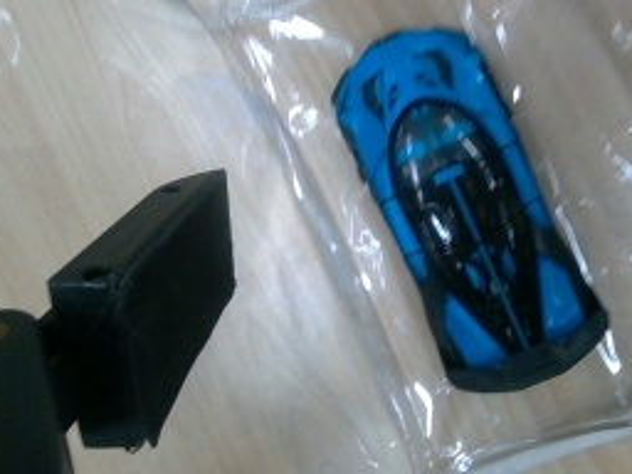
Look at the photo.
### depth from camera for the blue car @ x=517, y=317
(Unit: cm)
21.4

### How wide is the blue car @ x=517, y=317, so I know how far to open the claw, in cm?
6.0

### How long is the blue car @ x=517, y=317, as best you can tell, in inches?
6.0

